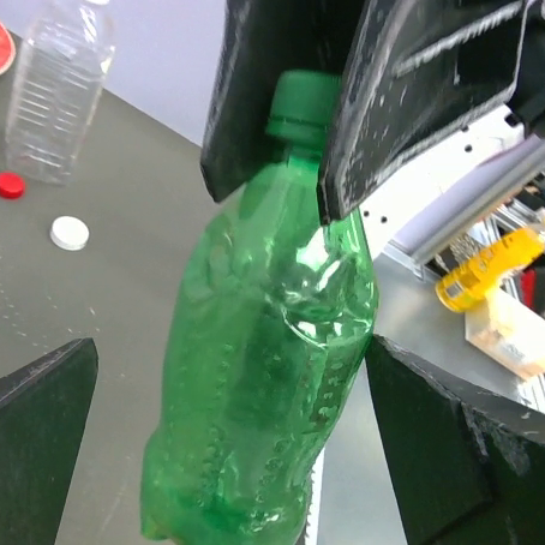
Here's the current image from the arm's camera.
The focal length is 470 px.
Question: Which side edge of the image is the small green bottle seen at (274, 318) not nearer to than the white cap seen at (69, 234), right or left?
A: right
B: left
Answer: B

Question: Measuring the white cap seen at (69, 234)'s sideways offset from the gripper along the camera's right-to-left axis, is it negative or positive?
A: positive
B: negative
Answer: A

Question: Would the green cap seen at (306, 96) need a longer hook than the white cap seen at (69, 234) to pull it in to the camera?
A: no
B: yes
Answer: A

Question: If the camera's view of one object were obstructed by the other after lining them up, which would be doing the obstructing, the white cap seen at (69, 234) or the green cap seen at (306, 96)?
A: the green cap
B: the white cap
Answer: A

Question: If the photo is trimmed a little at a time from the bottom, which of the green cap seen at (306, 96) or the small green bottle seen at (274, 318) gets cut off first?
A: the small green bottle
B: the green cap
Answer: A

